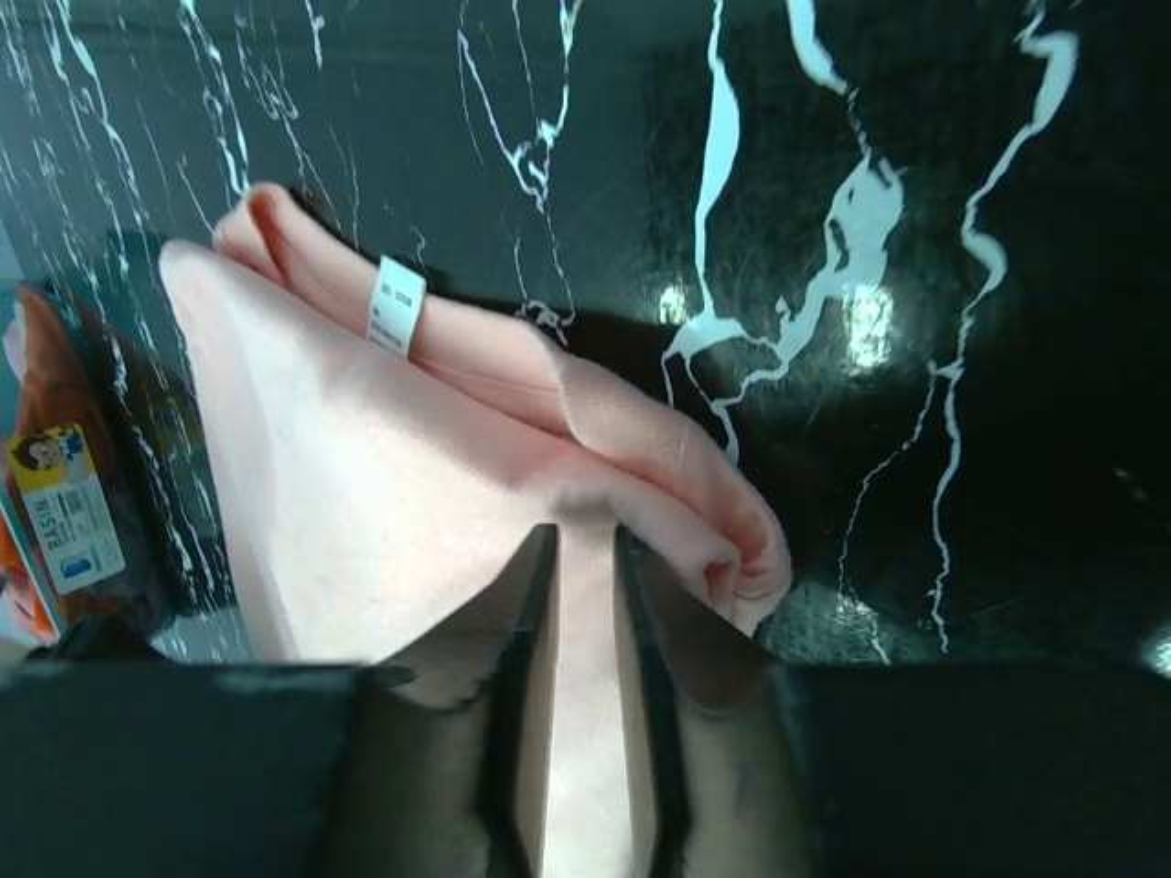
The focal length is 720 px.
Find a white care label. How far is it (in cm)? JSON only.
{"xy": [396, 302], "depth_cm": 19.1}
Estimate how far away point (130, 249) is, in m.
0.370
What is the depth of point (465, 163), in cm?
16.4
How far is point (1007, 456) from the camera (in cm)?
10.3
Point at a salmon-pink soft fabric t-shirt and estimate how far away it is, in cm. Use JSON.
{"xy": [385, 480], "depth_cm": 18.8}
